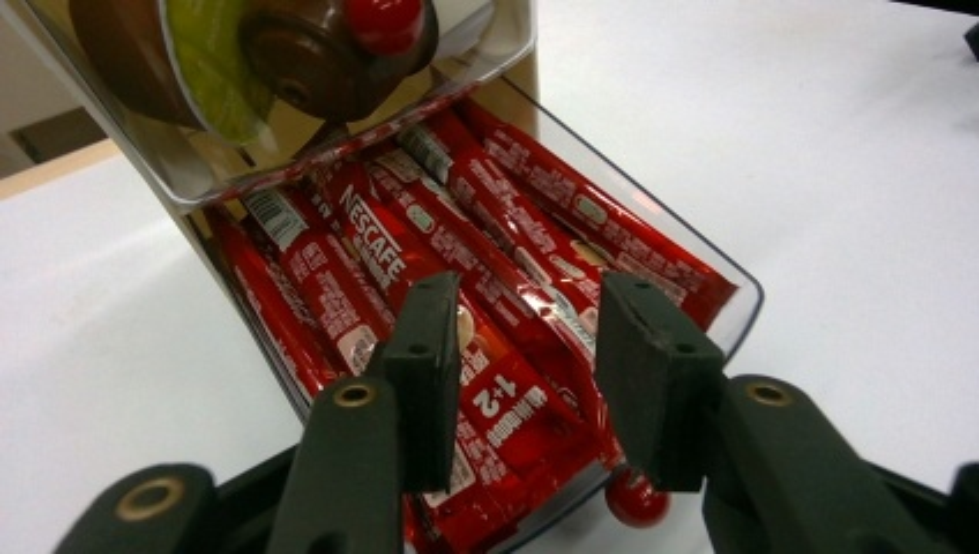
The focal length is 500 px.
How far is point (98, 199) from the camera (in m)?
0.33
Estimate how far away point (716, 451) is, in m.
0.07
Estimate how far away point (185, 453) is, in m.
0.20
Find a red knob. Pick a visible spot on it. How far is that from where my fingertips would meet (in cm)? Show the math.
Where the fingertips would meet: at (534, 305), depth ≈ 11.2 cm
Red knob: at (386, 21), depth ≈ 10.7 cm
Forward = object depth - fingertip depth = 10.7 - 11.2 = -0.5 cm
Right of the fingertips ≈ -3.2 cm
Down from the fingertips ≈ -6.1 cm
Distance = √(forward² + right² + down²) = √((-0.5)² + (-3.2)² + (-6.1)²) = 6.9 cm
